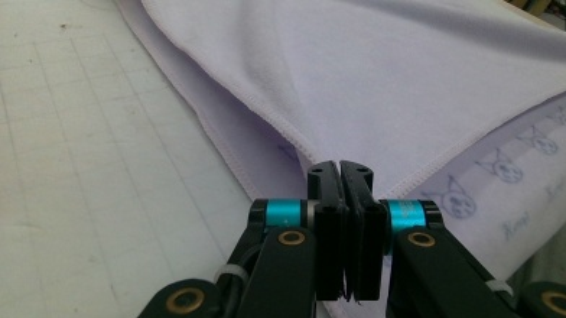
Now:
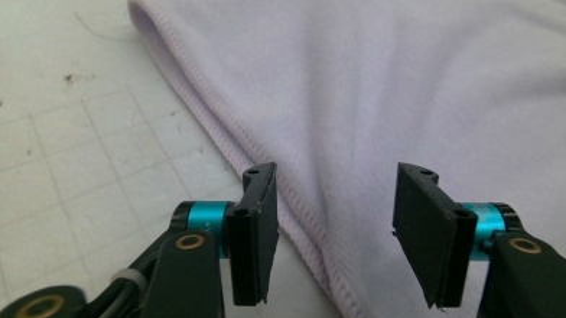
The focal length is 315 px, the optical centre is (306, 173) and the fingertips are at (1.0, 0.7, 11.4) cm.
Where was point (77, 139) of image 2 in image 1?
[64, 57]
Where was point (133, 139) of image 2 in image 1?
[102, 60]
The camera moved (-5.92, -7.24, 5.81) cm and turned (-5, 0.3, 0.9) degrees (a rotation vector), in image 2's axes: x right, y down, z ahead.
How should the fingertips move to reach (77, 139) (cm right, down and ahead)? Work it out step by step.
Match in image 1: (64, 57)
Lens distortion: small
Corrected for the turn = (64, 57) rotated by (5, -0.3, -0.9) degrees = (50, 28)
Parallax in y = 28 - 139 = -111 px
Pixels from centre = 28 - 173 = -145 px
Depth = (focal length · move down - pixels from centre · move ahead) / parallax = (315 · (-7.24) - (-145) · 5.81) / (-111) = (-2280.6 - (-842.45)) / (-111) = -1438.15 / (-111) = 13.0 cm
Right of the camera = (x - centre x) · depth / focal length = (77 - 306) · 13.0 / 315 = -9.5 cm
Down from the camera = (y - centre y) · depth / focal length = (139 - 173) · 13.0 / 315 = -1.4 cm
Offset = (right, down, depth) - fingertips = (-9.5, -1.4, 13.0) - (1.0, 0.7, 11.4) = (-10.5, -2.1, 1.6) cm
Between the fingers? no
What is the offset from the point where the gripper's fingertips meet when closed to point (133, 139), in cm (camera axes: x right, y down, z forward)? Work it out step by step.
Match in image 1: (102, 60)
Lens distortion: small
Corrected for the turn = (102, 60) rotated by (5, -0.3, -0.9) degrees = (90, 31)
Parallax in y = 31 - 139 = -108 px
Pixels from centre = 31 - 173 = -142 px
Depth = (focal length · move down - pixels from centre · move ahead) / parallax = (315 · (-7.24) - (-142) · 5.81) / (-108) = (-2280.6 - (-825.02)) / (-108) = -1455.58 / (-108) = 13.5 cm
Right of the camera = (x - centre x) · depth / focal length = (133 - 306) · 13.5 / 315 = -7.4 cm
Down from the camera = (y - centre y) · depth / focal length = (139 - 173) · 13.5 / 315 = -1.5 cm
Offset = (right, down, depth) - fingertips = (-7.4, -1.5, 13.5) - (1.0, 0.7, 11.4) = (-8.4, -2.2, 2.1) cm
Between the fingers? no
